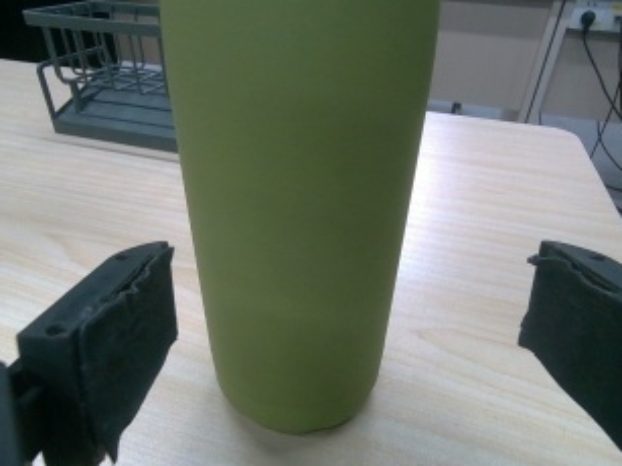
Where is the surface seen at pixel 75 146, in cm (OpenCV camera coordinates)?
(-21.1, -7.7, 39.2)

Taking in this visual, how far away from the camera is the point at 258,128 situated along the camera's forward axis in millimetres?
102

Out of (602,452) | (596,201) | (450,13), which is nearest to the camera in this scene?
(602,452)

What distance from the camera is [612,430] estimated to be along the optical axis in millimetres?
78

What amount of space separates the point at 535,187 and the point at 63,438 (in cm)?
36.6

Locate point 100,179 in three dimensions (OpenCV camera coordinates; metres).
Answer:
(-0.164, -0.042, 0.340)

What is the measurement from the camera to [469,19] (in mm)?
1406

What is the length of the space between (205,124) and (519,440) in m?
0.167

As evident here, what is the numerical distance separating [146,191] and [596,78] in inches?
60.16

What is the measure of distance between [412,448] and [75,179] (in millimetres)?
306

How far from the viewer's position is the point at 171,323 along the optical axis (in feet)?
0.301

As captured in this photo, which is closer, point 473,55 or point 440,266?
point 440,266

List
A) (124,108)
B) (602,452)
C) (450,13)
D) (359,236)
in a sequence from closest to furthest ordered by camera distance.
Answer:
1. (359,236)
2. (602,452)
3. (124,108)
4. (450,13)

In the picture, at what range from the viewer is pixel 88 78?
444 millimetres

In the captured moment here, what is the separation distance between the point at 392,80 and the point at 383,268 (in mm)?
59

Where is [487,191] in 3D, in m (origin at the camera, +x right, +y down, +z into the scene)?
(0.138, -0.032, 0.344)

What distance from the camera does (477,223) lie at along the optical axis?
30.4 cm

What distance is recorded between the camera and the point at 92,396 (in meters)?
0.065

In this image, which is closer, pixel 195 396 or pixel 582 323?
pixel 582 323

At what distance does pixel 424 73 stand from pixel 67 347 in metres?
0.095

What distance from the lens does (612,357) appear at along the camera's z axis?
0.251ft

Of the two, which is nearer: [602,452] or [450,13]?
[602,452]

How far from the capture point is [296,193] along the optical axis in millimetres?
110
